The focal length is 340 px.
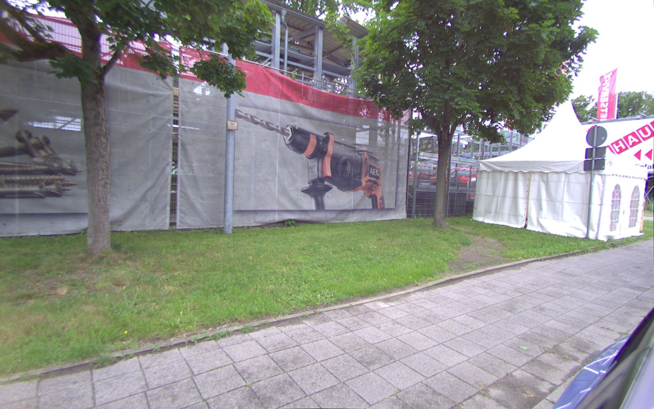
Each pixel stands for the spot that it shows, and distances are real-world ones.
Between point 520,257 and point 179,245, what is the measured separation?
6609 mm

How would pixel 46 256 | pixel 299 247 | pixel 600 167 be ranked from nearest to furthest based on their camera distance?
pixel 46 256 → pixel 299 247 → pixel 600 167

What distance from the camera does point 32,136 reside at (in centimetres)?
617

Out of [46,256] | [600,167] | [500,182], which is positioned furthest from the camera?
[500,182]

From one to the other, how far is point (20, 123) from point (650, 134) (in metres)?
25.7

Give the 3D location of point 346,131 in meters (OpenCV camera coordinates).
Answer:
(0.72, -2.04, 10.43)

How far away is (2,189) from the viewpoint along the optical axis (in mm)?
6017

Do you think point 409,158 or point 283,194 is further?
point 409,158

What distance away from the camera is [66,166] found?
6529 millimetres

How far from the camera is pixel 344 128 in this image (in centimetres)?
1035

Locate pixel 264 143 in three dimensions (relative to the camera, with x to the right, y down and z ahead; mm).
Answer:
(-1526, -1450, 8938)

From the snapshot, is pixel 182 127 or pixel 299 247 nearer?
pixel 299 247

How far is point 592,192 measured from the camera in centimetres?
1010

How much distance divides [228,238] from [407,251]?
3.71 metres

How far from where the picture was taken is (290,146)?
9353 millimetres

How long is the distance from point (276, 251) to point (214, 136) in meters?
3.60

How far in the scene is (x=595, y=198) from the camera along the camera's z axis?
33.0 feet

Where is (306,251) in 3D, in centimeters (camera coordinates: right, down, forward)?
(-31, 91, 630)

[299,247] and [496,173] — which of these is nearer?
[299,247]

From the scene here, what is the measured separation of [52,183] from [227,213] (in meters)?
3.29

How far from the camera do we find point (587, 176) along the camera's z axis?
33.8 ft

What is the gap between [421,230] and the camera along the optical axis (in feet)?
29.2

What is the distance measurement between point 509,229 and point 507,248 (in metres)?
3.17
